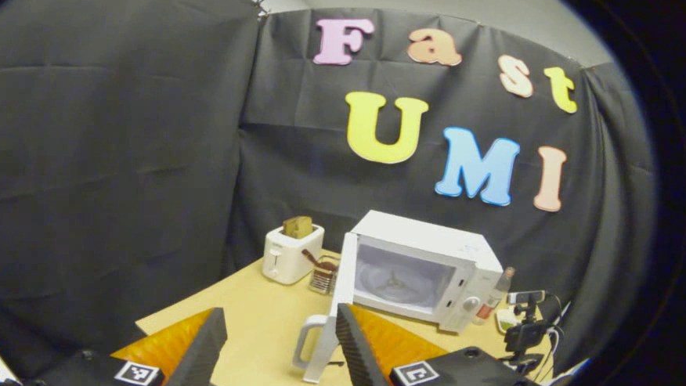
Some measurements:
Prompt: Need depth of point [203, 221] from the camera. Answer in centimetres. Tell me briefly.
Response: Somewhere near 95.1 centimeters.

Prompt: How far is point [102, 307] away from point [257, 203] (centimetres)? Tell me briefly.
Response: Roughly 89.1 centimeters.

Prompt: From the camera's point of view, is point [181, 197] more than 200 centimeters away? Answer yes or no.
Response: no

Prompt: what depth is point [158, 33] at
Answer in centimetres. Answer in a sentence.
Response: That's 54.8 centimeters.

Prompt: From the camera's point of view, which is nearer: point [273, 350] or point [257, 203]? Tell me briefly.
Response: Looks like point [273, 350].

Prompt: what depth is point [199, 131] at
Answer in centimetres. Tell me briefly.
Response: 85.6 centimeters.

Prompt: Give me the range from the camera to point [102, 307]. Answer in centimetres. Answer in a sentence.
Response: The depth is 49.7 centimeters.

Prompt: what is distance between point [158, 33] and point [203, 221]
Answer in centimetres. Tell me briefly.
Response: roughly 93.4 centimeters

